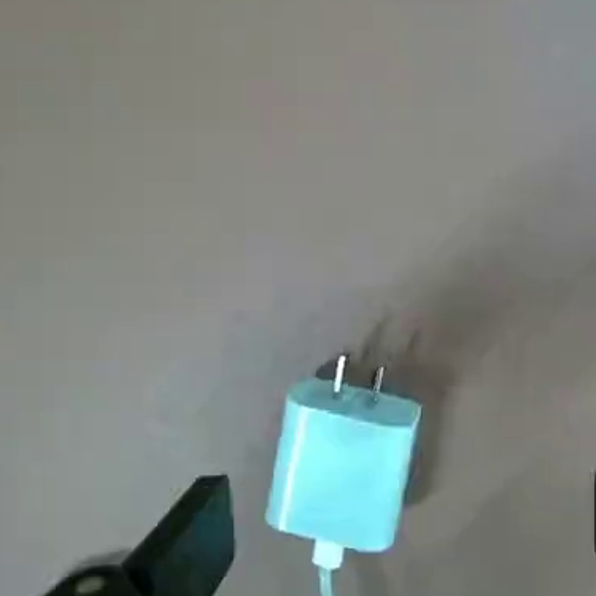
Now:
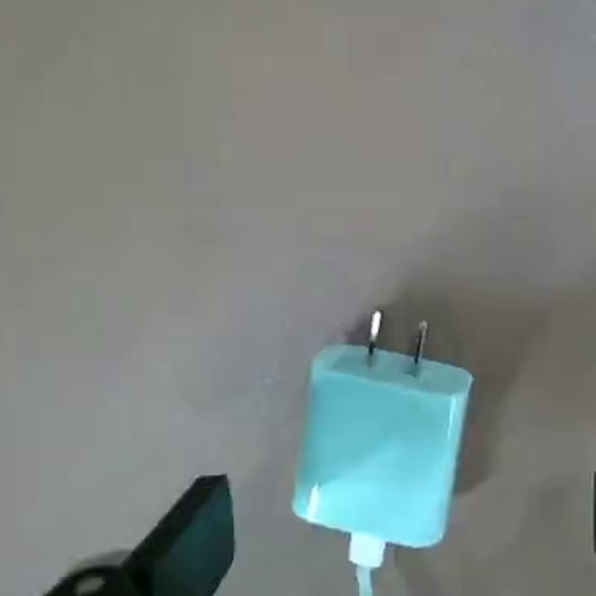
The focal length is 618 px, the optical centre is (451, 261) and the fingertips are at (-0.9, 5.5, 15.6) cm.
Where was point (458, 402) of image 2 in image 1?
[408, 434]
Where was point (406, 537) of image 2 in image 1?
[362, 544]
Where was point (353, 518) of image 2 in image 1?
[318, 528]
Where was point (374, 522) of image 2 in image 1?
[335, 531]
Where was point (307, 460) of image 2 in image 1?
[280, 478]
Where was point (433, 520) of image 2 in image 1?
[385, 530]
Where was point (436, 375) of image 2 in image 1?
[390, 409]
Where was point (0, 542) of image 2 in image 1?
out of view
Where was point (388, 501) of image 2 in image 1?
[347, 515]
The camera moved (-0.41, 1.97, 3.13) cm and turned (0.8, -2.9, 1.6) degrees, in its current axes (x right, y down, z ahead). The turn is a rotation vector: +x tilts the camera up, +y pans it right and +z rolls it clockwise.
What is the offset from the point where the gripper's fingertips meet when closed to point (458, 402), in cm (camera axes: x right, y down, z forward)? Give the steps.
In image 1: (408, 434)
Lens distortion: small
Without the rotation = (408, 434) rotated by (-0.8, 2.9, -1.6) degrees = (444, 444)
Shift in y = 444 - 402 = 42 px
Pixels from centre = 444 - 261 = 183 px
Depth = (focal length * move down - pixels from centre * move ahead) / shift = (618 * 1.97 - 183 * 3.13) / 42 = (1217.46 - 572.79) / 42 = 644.67 / 42 = 15.3 cm
Right of the camera = (x - centre x) * depth / focal length = (458 - 451) * 15.3 / 618 = 0.2 cm
Down from the camera = (y - centre y) * depth / focal length = (402 - 261) * 15.3 / 618 = 3.5 cm
From the fingertips = (right, down, depth) - fingertips = (0.2, 3.5, 15.3) - (-0.9, 5.5, 15.6) = (1.1, -2.0, -0.3) cm
Between the fingers? no
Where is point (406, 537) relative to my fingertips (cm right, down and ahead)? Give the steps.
In image 1: (362, 544)
Lens distortion: small
Without the rotation = (362, 544) rotated by (-0.8, 2.9, -1.6) degrees = (401, 555)
Shift in y = 555 - 537 = 18 px
Pixels from centre = 555 - 261 = 294 px
Depth = (focal length * move down - pixels from centre * move ahead) / shift = (618 * 1.97 - 294 * 3.13) / 18 = (1217.46 - 920.22) / 18 = 297.24 / 18 = 16.5 cm
Right of the camera = (x - centre x) * depth / focal length = (406 - 451) * 16.5 / 618 = -1.2 cm
Down from the camera = (y - centre y) * depth / focal length = (537 - 261) * 16.5 / 618 = 7.4 cm
From the fingertips = (right, down, depth) - fingertips = (-1.2, 7.4, 16.5) - (-0.9, 5.5, 15.6) = (-0.3, 1.9, 0.9) cm
Between the fingers? no
